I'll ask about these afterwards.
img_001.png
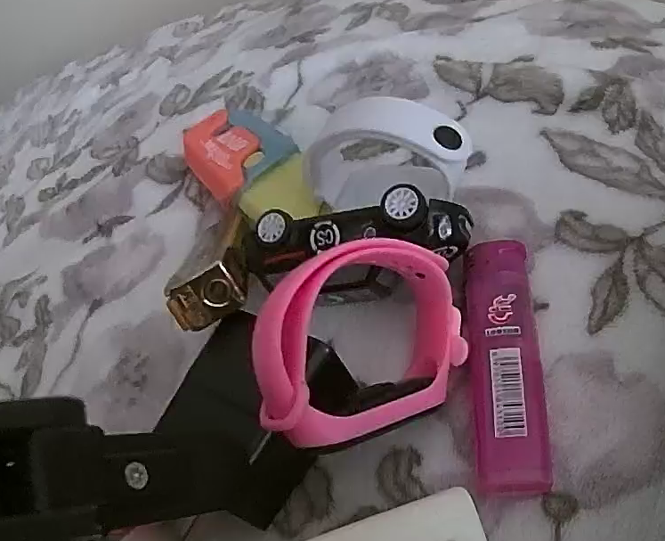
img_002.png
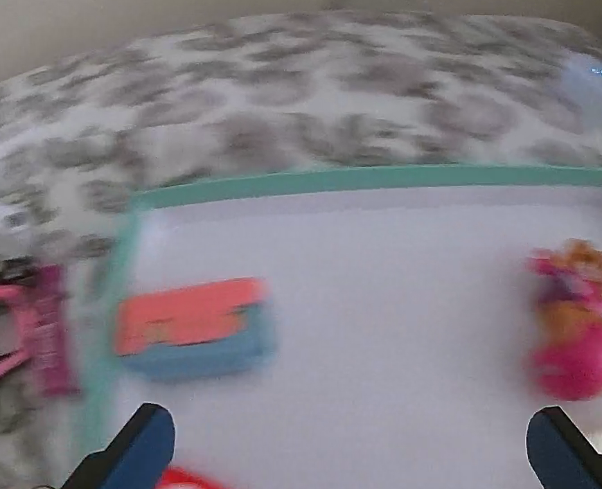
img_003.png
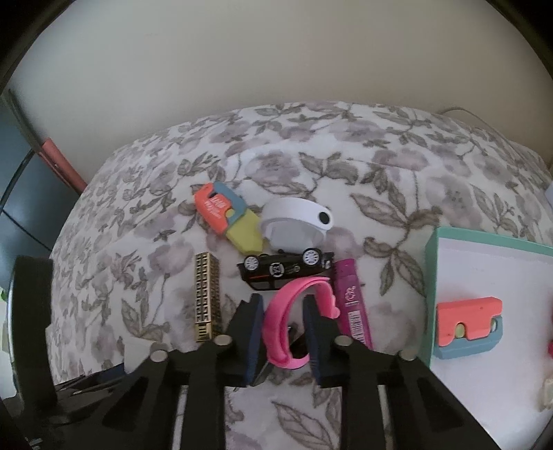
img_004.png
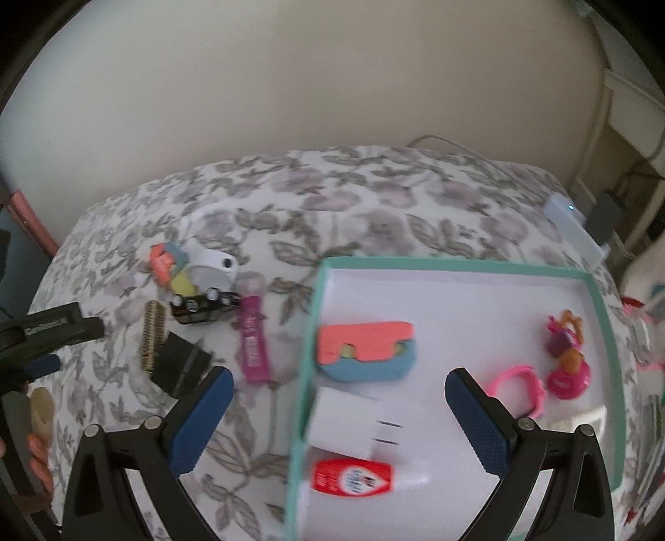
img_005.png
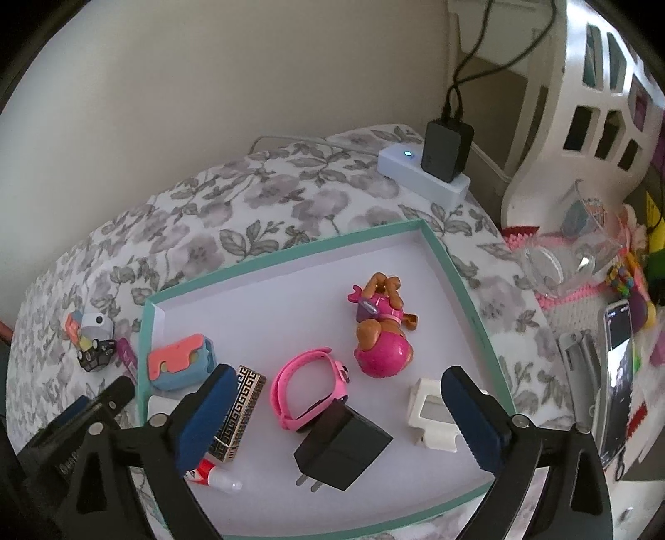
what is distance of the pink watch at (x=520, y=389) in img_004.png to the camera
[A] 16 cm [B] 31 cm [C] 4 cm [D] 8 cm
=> [A] 16 cm
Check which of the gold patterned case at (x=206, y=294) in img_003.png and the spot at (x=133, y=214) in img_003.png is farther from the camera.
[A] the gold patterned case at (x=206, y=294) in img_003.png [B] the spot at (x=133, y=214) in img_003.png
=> [B] the spot at (x=133, y=214) in img_003.png
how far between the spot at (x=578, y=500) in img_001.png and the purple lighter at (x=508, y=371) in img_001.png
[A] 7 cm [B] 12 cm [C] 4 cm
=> [C] 4 cm
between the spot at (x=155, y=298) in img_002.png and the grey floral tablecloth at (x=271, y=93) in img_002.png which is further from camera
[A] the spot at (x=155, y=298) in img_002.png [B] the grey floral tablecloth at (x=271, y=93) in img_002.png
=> [B] the grey floral tablecloth at (x=271, y=93) in img_002.png
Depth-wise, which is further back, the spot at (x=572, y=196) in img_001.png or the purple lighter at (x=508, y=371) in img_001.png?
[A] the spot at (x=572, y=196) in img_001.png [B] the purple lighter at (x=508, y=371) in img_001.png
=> [A] the spot at (x=572, y=196) in img_001.png
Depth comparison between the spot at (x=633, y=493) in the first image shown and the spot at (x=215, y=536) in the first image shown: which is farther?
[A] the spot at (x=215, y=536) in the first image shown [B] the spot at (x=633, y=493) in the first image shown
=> [A] the spot at (x=215, y=536) in the first image shown
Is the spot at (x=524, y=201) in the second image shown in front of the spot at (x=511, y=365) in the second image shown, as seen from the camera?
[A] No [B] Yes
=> [A] No
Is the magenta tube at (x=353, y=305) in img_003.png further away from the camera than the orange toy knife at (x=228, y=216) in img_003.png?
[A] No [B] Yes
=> [A] No
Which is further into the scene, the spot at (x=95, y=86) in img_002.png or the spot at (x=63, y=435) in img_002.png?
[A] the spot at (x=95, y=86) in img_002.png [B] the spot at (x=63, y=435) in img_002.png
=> [A] the spot at (x=95, y=86) in img_002.png
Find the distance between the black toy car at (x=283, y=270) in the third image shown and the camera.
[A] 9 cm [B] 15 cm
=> [B] 15 cm
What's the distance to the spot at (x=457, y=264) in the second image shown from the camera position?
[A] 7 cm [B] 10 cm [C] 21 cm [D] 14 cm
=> [C] 21 cm
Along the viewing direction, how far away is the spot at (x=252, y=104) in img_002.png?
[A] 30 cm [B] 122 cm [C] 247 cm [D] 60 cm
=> [A] 30 cm
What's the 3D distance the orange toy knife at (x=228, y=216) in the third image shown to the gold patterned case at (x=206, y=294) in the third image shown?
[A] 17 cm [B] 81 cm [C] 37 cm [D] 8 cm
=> [D] 8 cm
